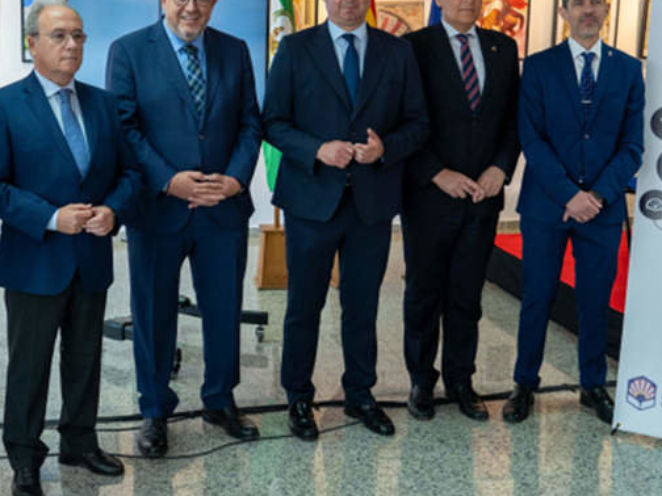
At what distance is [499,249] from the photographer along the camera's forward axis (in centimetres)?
666

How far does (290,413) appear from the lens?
3891mm

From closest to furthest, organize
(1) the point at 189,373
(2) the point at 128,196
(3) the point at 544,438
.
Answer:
(2) the point at 128,196, (3) the point at 544,438, (1) the point at 189,373

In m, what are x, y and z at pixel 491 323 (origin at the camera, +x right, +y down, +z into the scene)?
(1.02, 0.48, 5.75)

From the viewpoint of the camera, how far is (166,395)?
370cm

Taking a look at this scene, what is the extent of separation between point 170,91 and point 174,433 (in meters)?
1.47

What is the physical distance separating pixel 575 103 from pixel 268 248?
3.26m

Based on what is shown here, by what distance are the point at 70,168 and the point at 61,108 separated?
0.71 ft

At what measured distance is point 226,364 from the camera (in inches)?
149

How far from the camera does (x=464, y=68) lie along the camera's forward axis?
3.85m

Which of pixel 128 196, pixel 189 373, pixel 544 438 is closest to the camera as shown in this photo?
pixel 128 196

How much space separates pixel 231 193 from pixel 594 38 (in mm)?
1652

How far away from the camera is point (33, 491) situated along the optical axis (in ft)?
10.6

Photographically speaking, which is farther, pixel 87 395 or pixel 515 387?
pixel 515 387

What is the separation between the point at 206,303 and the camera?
369cm

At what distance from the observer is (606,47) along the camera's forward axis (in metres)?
3.77

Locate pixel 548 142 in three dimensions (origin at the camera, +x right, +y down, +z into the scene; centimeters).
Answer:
(93, -45, 387)

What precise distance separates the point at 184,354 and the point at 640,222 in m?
2.63

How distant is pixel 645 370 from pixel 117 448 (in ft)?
7.27

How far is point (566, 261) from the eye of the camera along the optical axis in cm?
640

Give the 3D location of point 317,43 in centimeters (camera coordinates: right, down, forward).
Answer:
(-6, -82, 364)

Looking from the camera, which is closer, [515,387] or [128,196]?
[128,196]

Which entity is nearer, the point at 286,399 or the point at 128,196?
the point at 128,196
